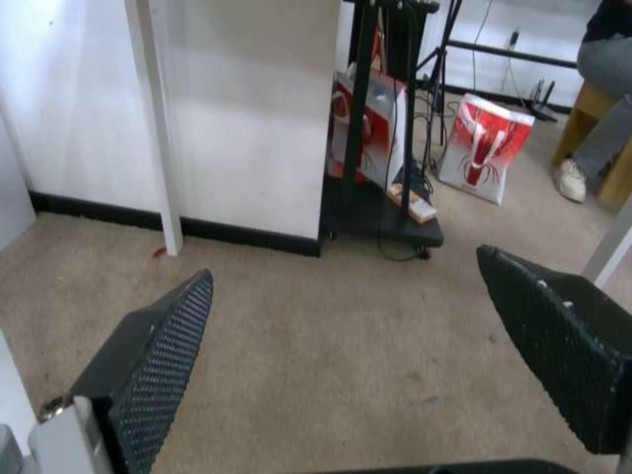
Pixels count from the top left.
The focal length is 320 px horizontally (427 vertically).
**How far does the surface at (592,193) lie from the point of view of this shot? A rough figure will do. Tell me briefly.**
Looks like 1.72 meters.

**I'd like the distance from the camera to the surface at (609,315). A rough figure will do. Tell me briefly.**
0.07 meters.

**Work out how far the surface at (378,280) is from the camera's viewpoint. A rough figure will do. Tell me briefly.**
The camera is 1.00 meters from the surface at (378,280).

**Based on this photo, what's the distance between the surface at (64,89) and the surface at (378,280)? A rough figure will do. Tell me briefly.**
Around 0.97 meters.

**How much depth separates the surface at (48,353) from the surface at (64,89)? A rough figure will do. Tell me briefly.**
The surface at (64,89) is farther by 0.15 meters.

